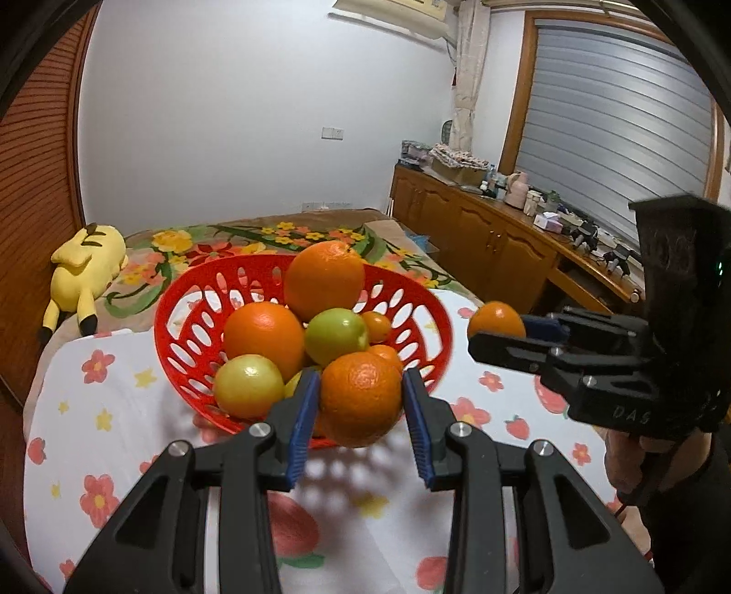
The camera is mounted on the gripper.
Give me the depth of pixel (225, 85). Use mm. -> 1263 mm
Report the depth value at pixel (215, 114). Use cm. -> 136.4 cm
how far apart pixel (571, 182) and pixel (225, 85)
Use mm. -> 2337 mm
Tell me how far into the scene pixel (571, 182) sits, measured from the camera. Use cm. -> 130.2 cm
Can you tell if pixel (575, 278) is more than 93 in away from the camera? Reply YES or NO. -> NO
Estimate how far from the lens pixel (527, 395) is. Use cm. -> 31.2 cm
